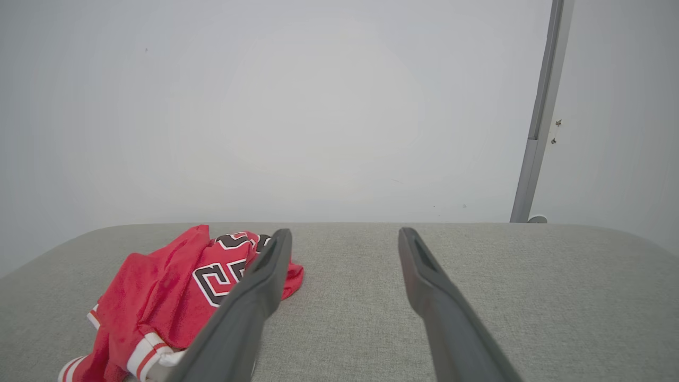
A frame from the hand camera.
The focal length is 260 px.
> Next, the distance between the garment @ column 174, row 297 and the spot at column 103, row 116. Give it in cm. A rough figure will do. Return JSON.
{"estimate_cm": 66}
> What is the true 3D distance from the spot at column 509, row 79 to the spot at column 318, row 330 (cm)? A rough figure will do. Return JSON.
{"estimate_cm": 53}
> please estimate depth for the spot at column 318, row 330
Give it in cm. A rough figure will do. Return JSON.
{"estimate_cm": 26}
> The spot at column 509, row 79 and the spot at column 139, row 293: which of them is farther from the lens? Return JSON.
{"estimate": "spot at column 509, row 79"}
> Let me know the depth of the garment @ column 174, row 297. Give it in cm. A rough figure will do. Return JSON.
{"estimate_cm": 22}
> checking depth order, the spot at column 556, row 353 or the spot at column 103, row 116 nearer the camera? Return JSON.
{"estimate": "spot at column 556, row 353"}
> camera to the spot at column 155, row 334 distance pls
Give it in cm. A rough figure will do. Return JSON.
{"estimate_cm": 20}
